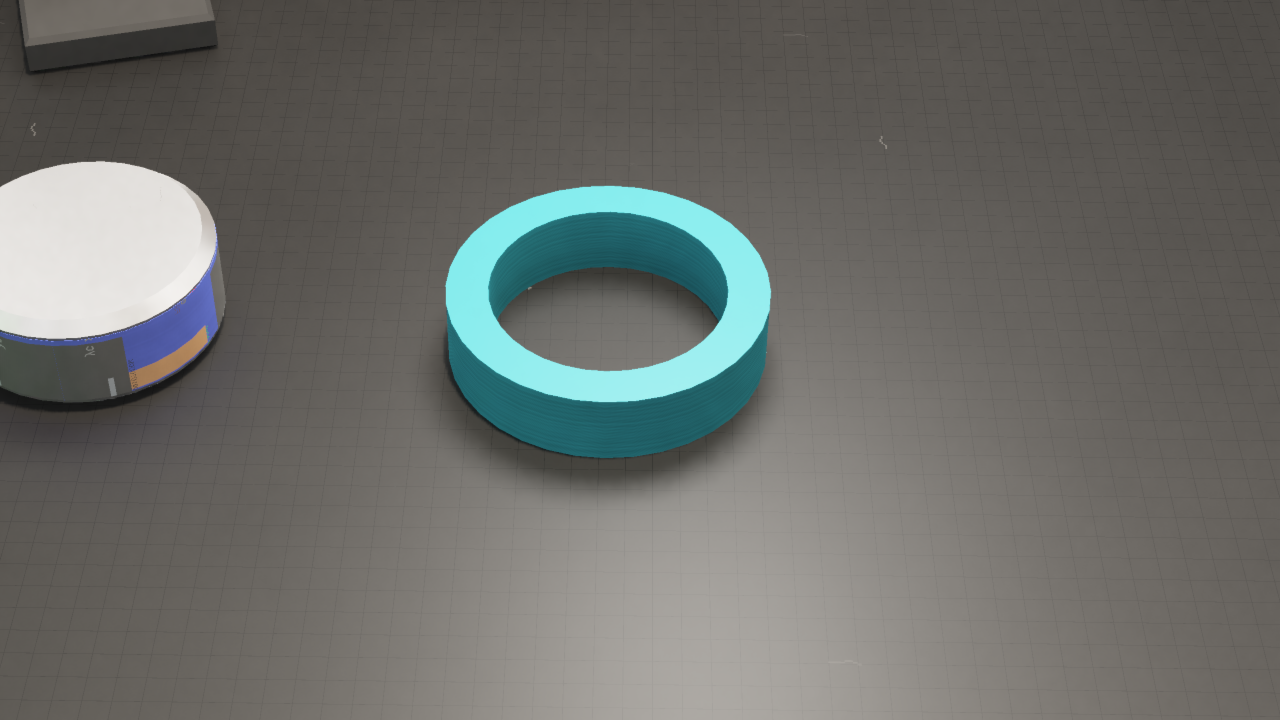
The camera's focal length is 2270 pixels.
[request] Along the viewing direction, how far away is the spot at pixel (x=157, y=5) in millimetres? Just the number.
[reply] 843
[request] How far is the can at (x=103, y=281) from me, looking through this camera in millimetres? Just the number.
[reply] 700
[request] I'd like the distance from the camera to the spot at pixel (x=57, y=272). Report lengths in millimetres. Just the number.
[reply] 703
